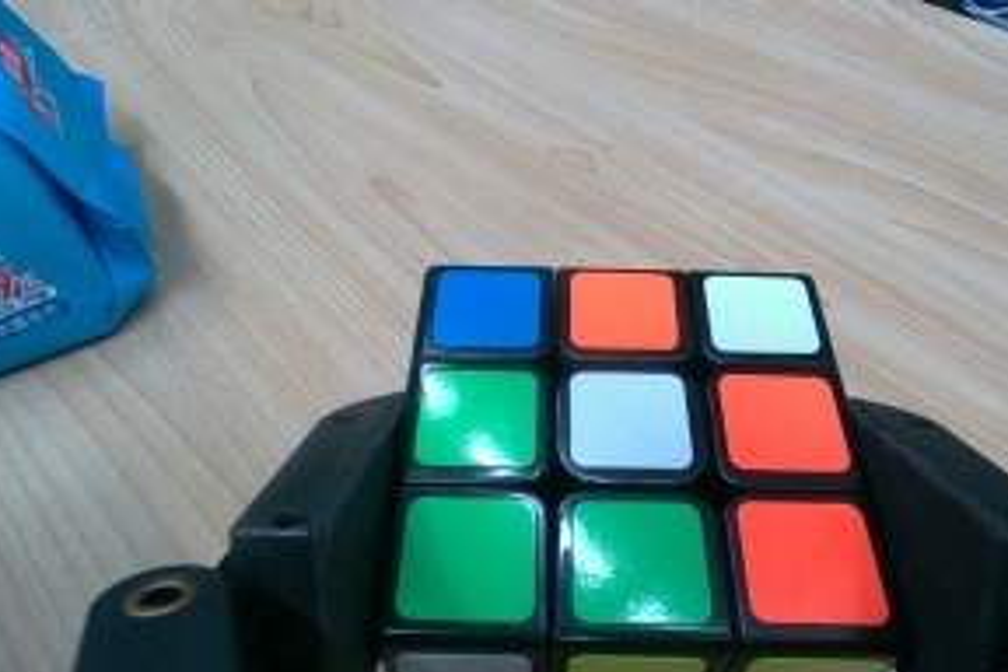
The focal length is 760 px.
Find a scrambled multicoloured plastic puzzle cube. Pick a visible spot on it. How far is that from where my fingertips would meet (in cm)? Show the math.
Where the fingertips would meet: at (605, 464), depth ≈ 11.2 cm
Scrambled multicoloured plastic puzzle cube: at (642, 607), depth ≈ 7.1 cm
Ahead = object depth − fingertip depth = 7.1 − 11.2 = -4.1 cm
Right of the fingertips ≈ 0.0 cm
Down from the fingertips ≈ 1.1 cm
Total distance = √(ahead² + right² + down²) = √((-4.1)² + 0.0² + 1.1²) = 4.2 cm
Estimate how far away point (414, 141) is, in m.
0.28
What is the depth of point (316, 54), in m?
0.32
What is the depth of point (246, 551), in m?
0.06
